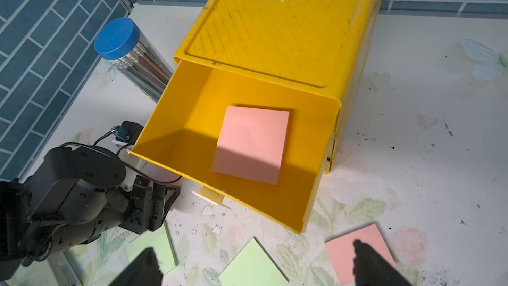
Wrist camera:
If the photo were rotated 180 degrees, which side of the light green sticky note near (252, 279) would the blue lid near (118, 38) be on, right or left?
right
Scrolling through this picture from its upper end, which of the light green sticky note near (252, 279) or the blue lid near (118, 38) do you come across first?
the blue lid
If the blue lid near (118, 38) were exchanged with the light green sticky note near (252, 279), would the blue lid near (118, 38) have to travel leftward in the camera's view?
no
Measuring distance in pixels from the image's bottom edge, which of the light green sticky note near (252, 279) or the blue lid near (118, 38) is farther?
the blue lid
